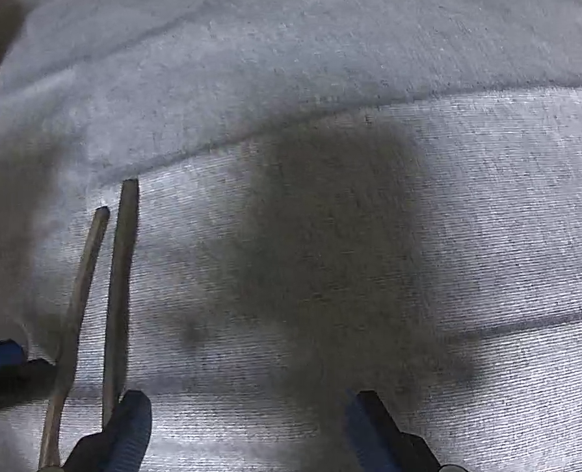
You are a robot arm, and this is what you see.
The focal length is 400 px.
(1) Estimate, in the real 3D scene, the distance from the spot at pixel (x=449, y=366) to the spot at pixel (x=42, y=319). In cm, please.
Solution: 19.0 centimeters.
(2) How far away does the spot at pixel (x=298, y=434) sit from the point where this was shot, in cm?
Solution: 13.8 centimeters.
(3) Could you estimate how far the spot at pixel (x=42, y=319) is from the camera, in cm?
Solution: 17.1 centimeters.
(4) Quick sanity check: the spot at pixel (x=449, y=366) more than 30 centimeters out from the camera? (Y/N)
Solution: N.
